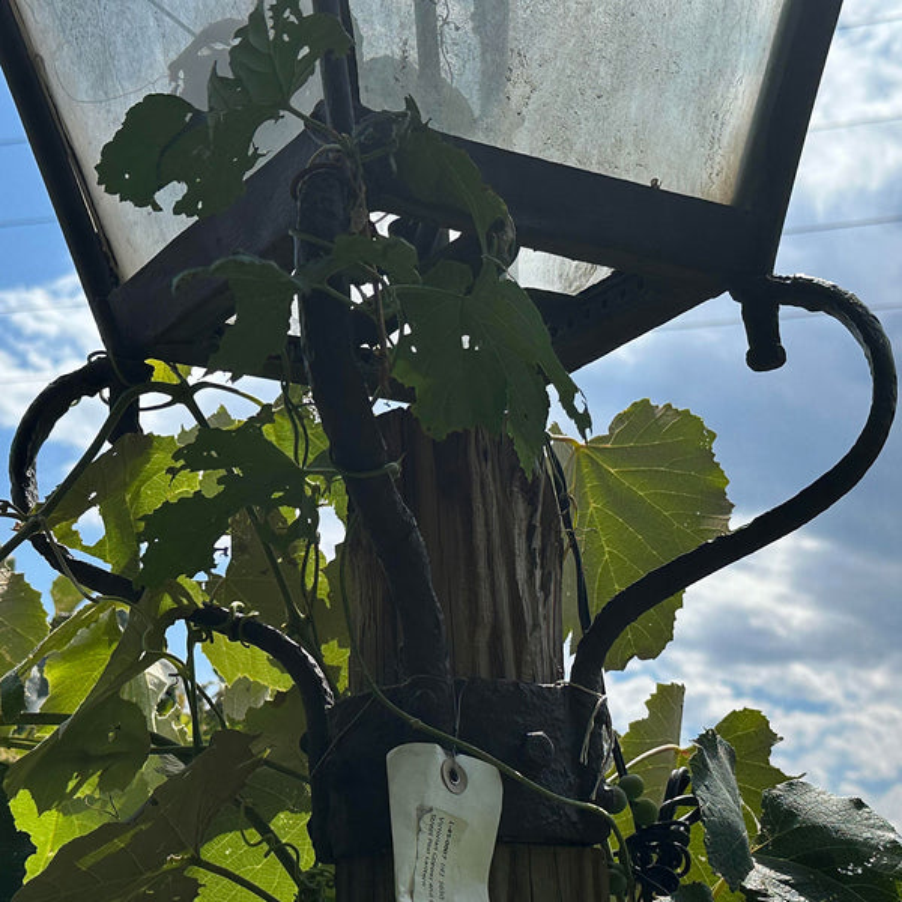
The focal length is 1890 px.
gripper opening for the white paper tag at (442, 824) - 5 cm
the grape leaf at (642, 511) longest dimension - 17 cm
the curved metal scroll bracket at (788, 510) span - 26 cm
true distance the white paper tag at (442, 824) to the curved metal scroll bracket at (788, 510) - 27 cm
